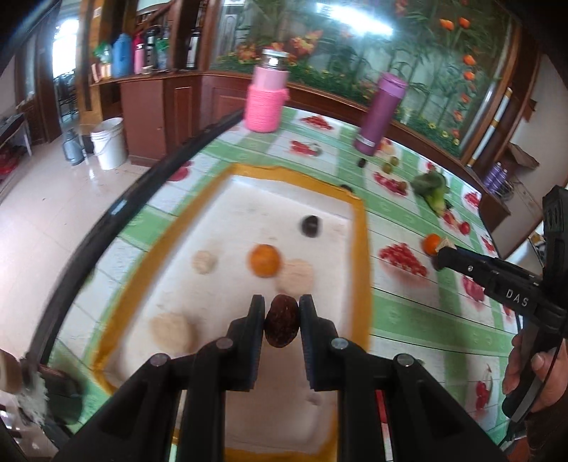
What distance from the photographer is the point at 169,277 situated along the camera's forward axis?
0.191 meters

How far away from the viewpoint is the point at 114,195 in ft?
3.821

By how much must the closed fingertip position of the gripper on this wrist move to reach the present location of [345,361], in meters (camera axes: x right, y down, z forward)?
(0.022, 0.005, -0.067)

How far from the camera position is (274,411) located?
0.139m

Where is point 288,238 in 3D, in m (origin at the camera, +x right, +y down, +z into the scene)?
(0.009, -0.007, 0.255)

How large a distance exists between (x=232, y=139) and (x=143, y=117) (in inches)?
49.83

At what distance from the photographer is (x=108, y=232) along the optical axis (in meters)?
0.195

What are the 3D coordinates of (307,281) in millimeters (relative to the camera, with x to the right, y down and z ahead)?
(25, 33, 194)

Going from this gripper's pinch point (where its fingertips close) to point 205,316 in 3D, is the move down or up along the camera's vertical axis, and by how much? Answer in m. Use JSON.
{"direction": "down", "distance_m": 0.029}

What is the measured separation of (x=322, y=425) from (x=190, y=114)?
5.141ft

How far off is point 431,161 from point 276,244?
588 mm

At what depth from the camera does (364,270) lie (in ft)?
0.657

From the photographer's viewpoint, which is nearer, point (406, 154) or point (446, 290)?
point (446, 290)

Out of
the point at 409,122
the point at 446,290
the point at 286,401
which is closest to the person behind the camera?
the point at 286,401

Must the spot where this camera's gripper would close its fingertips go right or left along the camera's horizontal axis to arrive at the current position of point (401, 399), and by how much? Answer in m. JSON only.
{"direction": "right", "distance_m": 0.037}

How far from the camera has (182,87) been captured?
3.209ft

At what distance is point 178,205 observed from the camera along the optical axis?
25.2 centimetres

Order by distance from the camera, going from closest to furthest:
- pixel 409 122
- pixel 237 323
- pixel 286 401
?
pixel 237 323, pixel 286 401, pixel 409 122

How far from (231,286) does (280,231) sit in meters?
0.092

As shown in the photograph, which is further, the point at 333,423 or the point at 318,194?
the point at 318,194

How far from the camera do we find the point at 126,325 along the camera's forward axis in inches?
5.52

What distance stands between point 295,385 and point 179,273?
0.491 feet

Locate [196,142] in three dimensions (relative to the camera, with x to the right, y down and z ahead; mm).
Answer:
(-151, -183, 338)

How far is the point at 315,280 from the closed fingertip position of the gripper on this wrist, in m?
0.104

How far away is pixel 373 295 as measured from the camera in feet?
0.763

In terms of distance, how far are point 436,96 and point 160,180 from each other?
151.8 cm

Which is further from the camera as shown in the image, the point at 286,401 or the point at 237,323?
the point at 286,401
